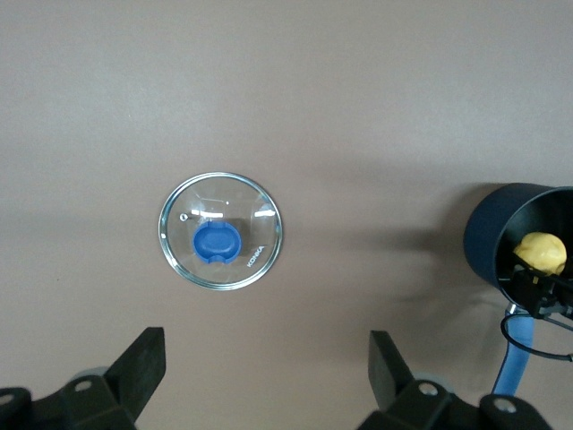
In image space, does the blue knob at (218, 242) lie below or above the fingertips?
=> above
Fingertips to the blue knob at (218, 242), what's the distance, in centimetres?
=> 29.5
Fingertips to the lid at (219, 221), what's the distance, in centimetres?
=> 34.1
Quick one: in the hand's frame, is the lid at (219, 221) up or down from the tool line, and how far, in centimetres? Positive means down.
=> -3.0
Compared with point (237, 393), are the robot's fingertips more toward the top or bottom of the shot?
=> top
